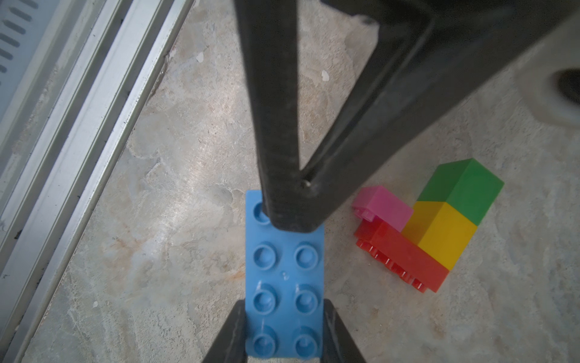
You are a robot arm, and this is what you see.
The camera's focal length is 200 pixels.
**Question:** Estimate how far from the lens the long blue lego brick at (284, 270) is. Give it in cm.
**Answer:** Close to 8.7 centimeters.

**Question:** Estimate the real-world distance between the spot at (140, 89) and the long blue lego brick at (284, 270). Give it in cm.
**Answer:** It comes to 19.5 centimeters.

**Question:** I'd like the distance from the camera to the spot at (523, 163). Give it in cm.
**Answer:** About 20.4 centimeters from the camera.

